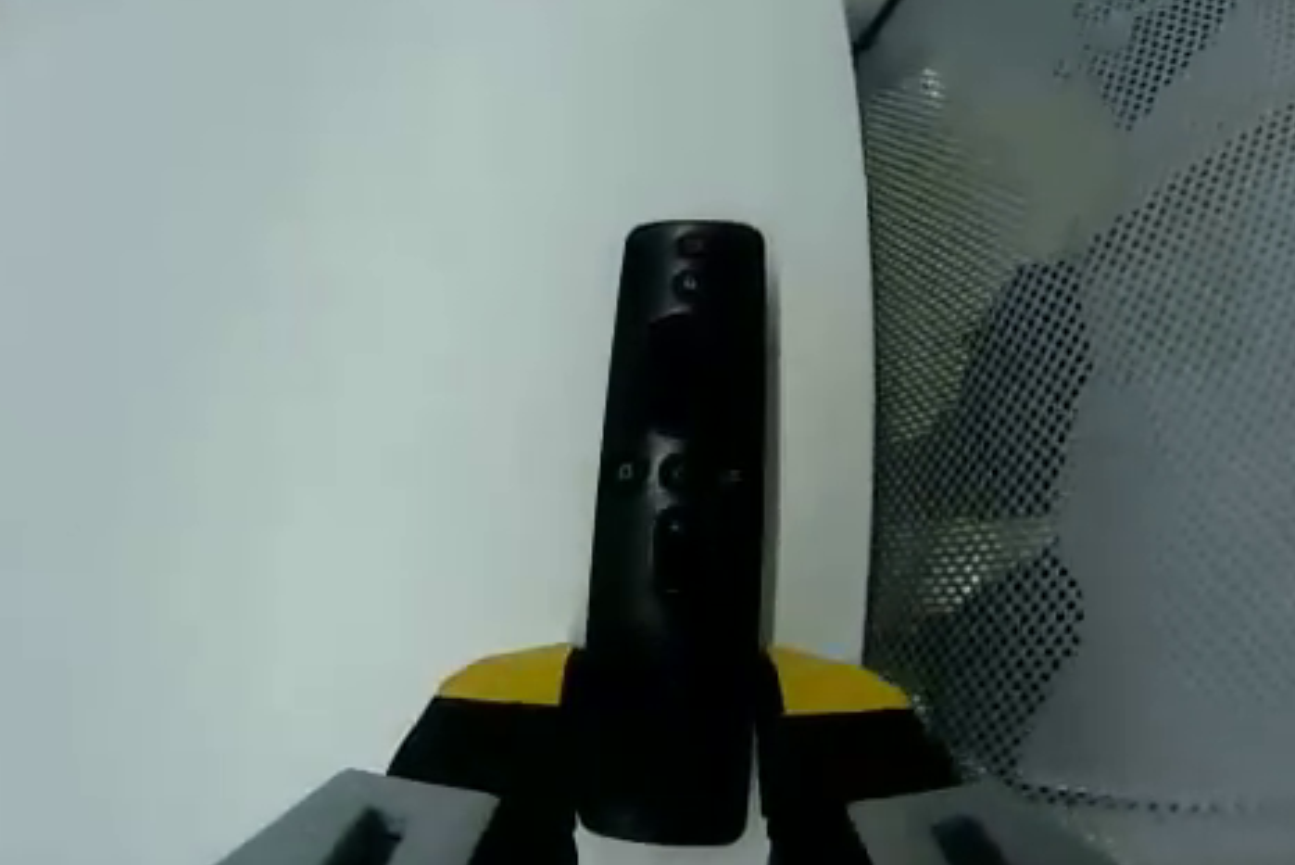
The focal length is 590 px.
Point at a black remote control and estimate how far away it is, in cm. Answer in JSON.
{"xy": [660, 685], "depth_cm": 10.4}
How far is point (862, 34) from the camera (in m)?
0.23
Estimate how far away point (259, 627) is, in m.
0.12
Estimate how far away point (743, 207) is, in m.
0.18
